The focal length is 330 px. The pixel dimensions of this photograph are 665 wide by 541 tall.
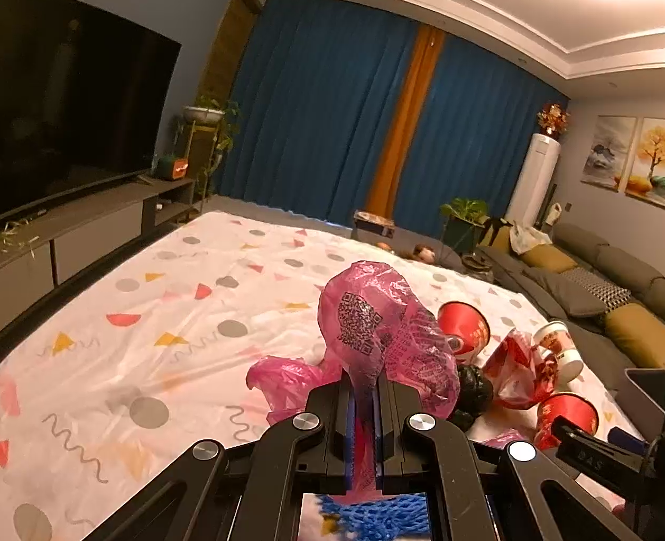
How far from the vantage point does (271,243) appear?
0.575 m

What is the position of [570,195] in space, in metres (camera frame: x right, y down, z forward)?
(2.412, -0.803, 2.591)

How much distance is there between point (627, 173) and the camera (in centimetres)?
177.8

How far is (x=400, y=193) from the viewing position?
10.435ft

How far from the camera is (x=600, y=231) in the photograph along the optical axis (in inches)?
82.10

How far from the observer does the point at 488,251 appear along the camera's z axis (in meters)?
2.436

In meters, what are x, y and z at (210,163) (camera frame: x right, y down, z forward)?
(-0.890, -0.766, 2.117)

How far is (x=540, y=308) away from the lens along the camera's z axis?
5.086ft

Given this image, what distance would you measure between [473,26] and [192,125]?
2.622m

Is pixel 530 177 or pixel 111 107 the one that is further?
pixel 530 177

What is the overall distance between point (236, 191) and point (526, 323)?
3.162 m

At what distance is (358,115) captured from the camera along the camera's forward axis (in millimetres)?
2928

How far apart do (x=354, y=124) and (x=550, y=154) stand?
206.1 cm

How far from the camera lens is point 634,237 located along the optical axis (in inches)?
65.66

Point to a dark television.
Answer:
(45, 108)

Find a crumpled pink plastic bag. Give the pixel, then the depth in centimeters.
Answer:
[384, 330], 10.6 centimeters

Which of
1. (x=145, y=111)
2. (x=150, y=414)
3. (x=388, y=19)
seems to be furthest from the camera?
(x=388, y=19)

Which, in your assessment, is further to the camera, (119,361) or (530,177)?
(530,177)

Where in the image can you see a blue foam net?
(378, 521)

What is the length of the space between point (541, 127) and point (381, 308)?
384.4cm
